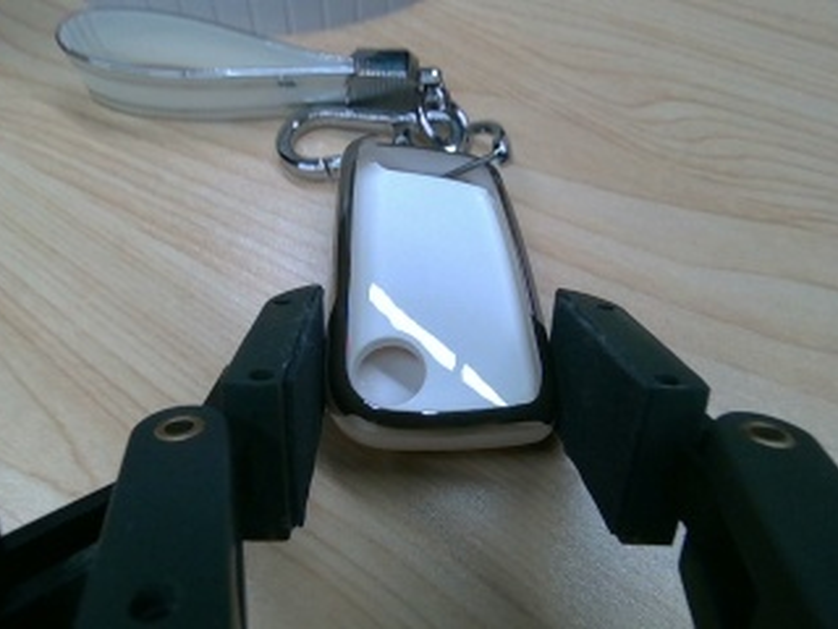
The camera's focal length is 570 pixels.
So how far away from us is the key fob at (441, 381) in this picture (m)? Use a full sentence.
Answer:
The distance from the camera to the key fob at (441, 381) is 0.086 metres.
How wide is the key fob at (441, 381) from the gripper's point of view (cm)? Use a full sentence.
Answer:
The key fob at (441, 381) is roughly 3.4 centimetres across.
